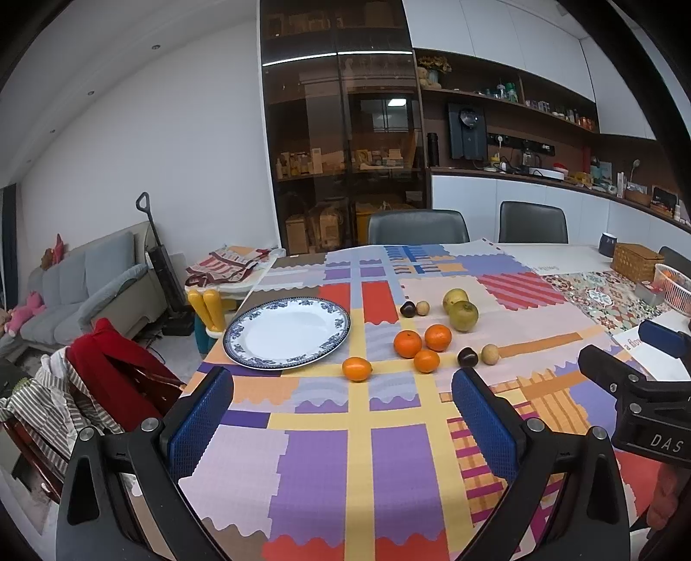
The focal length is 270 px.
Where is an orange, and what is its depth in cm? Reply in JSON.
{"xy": [406, 343], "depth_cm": 35.4}
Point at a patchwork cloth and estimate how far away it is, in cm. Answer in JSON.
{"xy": [224, 266], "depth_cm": 148.8}
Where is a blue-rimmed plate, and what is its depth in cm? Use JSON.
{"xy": [281, 334], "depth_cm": 44.6}
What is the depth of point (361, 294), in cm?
55.5
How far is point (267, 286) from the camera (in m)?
0.644
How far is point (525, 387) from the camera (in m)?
0.273
